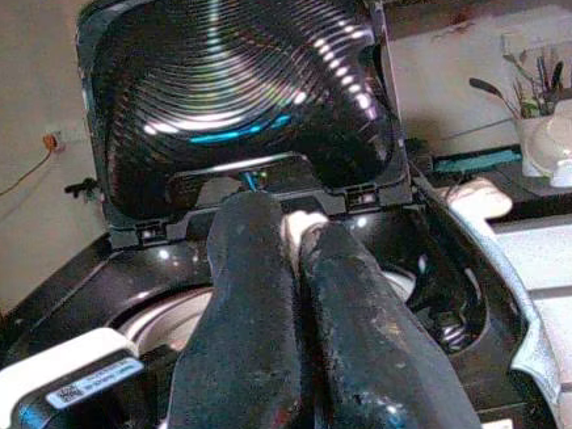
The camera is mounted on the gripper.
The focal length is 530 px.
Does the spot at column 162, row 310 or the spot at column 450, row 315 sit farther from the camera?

The spot at column 162, row 310

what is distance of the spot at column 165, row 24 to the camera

74.8 cm

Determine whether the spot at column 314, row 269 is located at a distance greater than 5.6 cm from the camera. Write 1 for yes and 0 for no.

1

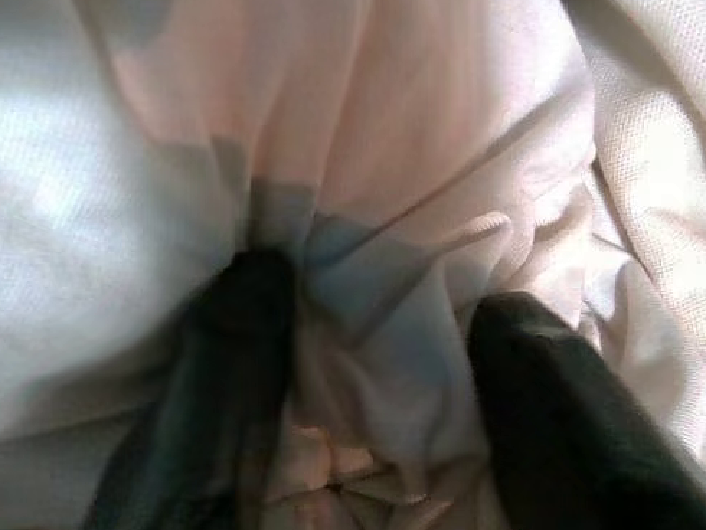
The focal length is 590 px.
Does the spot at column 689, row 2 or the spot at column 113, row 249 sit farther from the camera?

The spot at column 689, row 2

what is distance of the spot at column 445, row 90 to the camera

8.6 cm

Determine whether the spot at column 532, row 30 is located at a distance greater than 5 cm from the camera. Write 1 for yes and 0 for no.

1

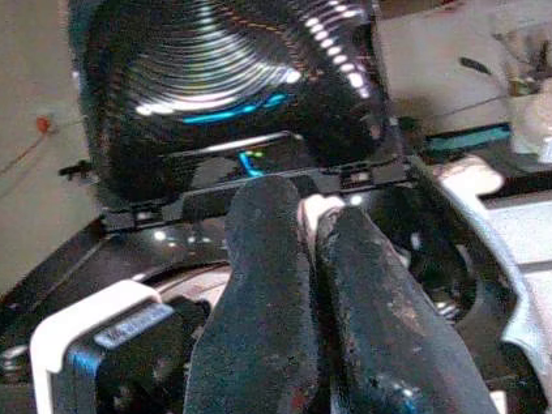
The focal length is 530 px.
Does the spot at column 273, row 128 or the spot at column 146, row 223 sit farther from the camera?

The spot at column 146, row 223

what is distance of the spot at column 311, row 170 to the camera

76.7 cm

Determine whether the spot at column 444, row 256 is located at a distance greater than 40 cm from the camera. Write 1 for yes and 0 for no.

1

